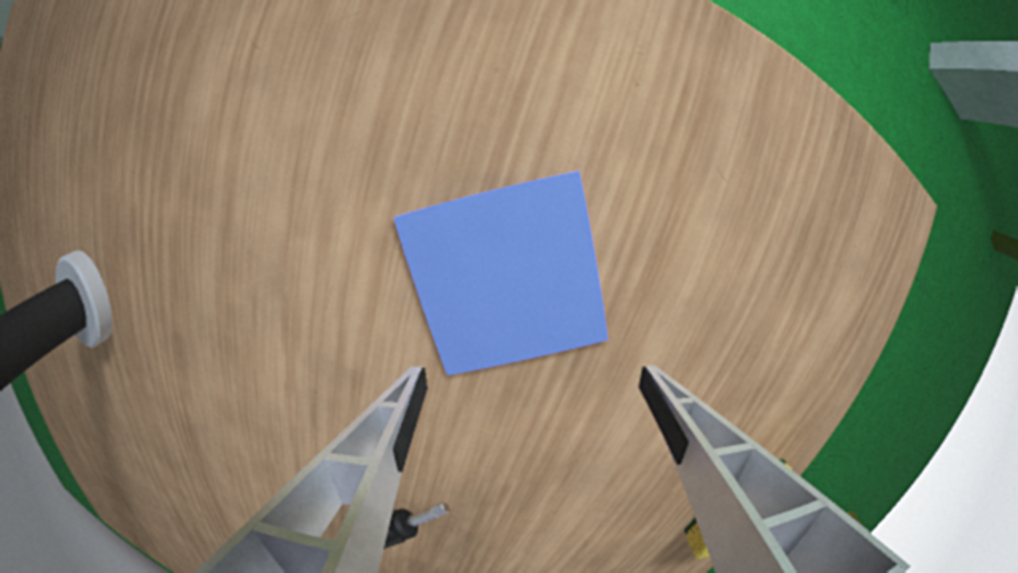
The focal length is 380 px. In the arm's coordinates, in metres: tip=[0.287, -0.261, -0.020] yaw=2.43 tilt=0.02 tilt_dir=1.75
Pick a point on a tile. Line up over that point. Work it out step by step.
Tile: at (506, 272)
Where the gripper would land: (522, 293)
Offset right in the image ≈ -0.008 m
Offset up in the image ≈ 0.011 m
Image right, in the arm's axes = (cos(yaw), sin(yaw)) = (cos(2.43), sin(2.43)) = (-0.757, 0.653)
Image up, in the arm's axes = (-sin(yaw), cos(yaw)) = (-0.653, -0.757)
Move = offset right × image right + offset up × image up = -0.008 × (-0.757, 0.653) + 0.011 × (-0.653, -0.757) = (-0.001, -0.014) m
New position = tip + move = (0.287, -0.261) + (-0.001, -0.014) = (0.286, -0.275) m
Length of the move = √((-0.001)² + (-0.014)²) = 0.014 m
Lined up to begin with (within 0.02 m)? 0.014 < 0.02, so yes
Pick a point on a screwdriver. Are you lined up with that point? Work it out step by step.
Screwdriver: at (407, 522)
Where the gripper would land: (522, 293)
Offset right in the image ≈ -0.083 m
Offset up in the image ≈ -0.187 m
Image right, in the arm's axes = (cos(yaw), sin(yaw)) = (cos(2.43), sin(2.43)) = (-0.757, 0.653)
Image up, in the arm's axes = (-sin(yaw), cos(yaw)) = (-0.653, -0.757)
Move = offset right × image right + offset up × image up = -0.083 × (-0.757, 0.653) + (-0.187) × (-0.653, -0.757) = (0.185, 0.087) m
New position = tip + move = (0.287, -0.261) + (0.185, 0.087) = (0.472, -0.174) m
Length of the move = √(0.185² + 0.087²) = 0.204 m
Lined up (within 0.02 m)? 0.204 ≥ 0.02, so no
